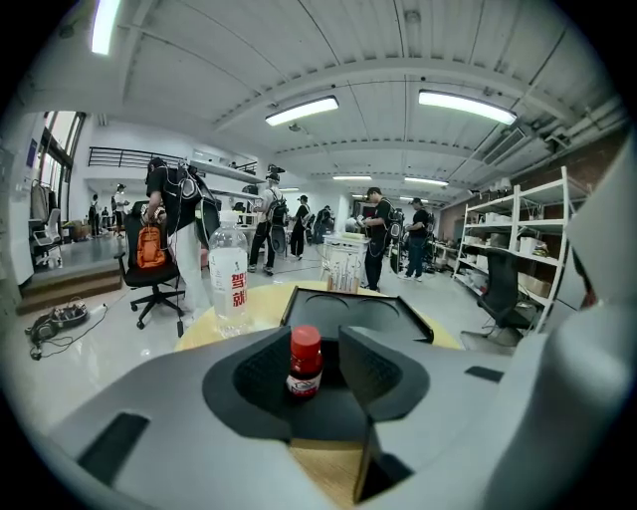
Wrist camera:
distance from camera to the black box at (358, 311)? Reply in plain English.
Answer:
The z-distance from the camera to the black box at (358, 311) is 26.9 centimeters.
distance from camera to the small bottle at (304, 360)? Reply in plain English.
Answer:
The z-distance from the camera to the small bottle at (304, 360) is 13.6 centimeters.
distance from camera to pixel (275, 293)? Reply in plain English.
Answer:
The z-distance from the camera to pixel (275, 293) is 43.8 centimeters.
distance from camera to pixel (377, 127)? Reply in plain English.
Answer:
The z-distance from the camera to pixel (377, 127) is 214.1 centimeters.
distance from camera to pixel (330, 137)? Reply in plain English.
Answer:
The z-distance from the camera to pixel (330, 137) is 275.1 centimeters.
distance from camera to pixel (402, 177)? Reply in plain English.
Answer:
The z-distance from the camera to pixel (402, 177) is 398.2 centimeters.
